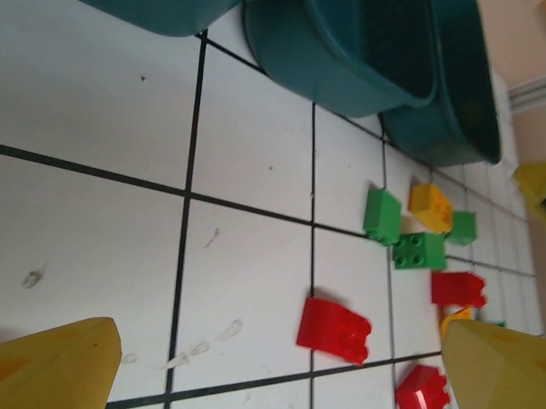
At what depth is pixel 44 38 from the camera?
0.515 feet

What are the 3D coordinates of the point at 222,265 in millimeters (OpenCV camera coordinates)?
(-28, 34, 198)

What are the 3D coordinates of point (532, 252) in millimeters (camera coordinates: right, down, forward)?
(498, 92, 666)

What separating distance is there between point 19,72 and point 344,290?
23.2cm

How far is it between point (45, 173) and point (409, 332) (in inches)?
11.99

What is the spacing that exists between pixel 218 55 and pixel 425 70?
0.570 ft

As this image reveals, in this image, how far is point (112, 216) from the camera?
16.3 cm

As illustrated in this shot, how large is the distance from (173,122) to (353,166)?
164 millimetres

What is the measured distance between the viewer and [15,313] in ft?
0.438

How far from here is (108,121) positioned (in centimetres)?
17.0

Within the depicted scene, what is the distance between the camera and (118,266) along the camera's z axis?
0.529 ft

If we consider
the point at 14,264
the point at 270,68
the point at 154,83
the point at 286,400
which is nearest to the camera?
the point at 14,264

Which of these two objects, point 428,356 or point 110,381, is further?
point 428,356

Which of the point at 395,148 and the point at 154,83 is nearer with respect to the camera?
the point at 154,83

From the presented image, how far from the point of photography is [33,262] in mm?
140

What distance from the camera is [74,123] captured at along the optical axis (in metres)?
0.159

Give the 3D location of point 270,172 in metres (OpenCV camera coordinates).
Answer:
(-0.002, -0.021, 0.235)

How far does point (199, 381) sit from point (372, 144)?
246 millimetres

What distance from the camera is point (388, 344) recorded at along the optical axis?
0.290 metres

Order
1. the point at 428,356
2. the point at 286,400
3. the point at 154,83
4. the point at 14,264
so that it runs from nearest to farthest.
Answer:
the point at 14,264 → the point at 154,83 → the point at 286,400 → the point at 428,356

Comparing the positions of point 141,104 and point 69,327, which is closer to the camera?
point 69,327

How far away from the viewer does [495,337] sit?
7.8 cm

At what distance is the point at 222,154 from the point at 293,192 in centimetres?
6.1
